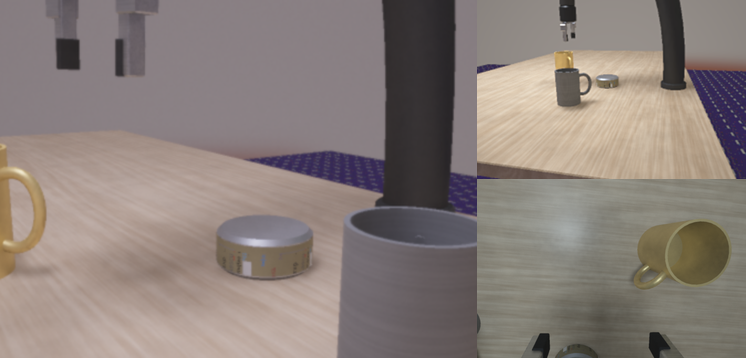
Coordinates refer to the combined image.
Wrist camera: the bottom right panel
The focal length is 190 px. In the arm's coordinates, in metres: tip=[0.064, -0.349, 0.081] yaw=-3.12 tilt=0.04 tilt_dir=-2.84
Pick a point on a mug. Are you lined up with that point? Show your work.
Mug: pixel (686, 254)
Where the gripper would land: (589, 289)
Gap right in the image: about 0.157 m
Gap up in the image: about 0.060 m
Image right, in the arm's axes = (cos(yaw), sin(yaw)) = (cos(-3.12), sin(-3.12)) = (-1.000, -0.022)
Image up, in the arm's axes = (-sin(yaw), cos(yaw)) = (0.022, -1.000)
Move = gap right * image right + gap up * image up = 0.157 * (-1.000, -0.022) + 0.060 * (0.022, -1.000) = (-0.156, -0.063) m
Target = tip + move = (0.064, -0.349) + (-0.156, -0.063) = (-0.092, -0.412) m
Length of the move = sqrt((-0.156)^2 + (-0.063)^2) = 0.168 m
Lined up (within 0.02 m)? 0.168 >= 0.02, so no
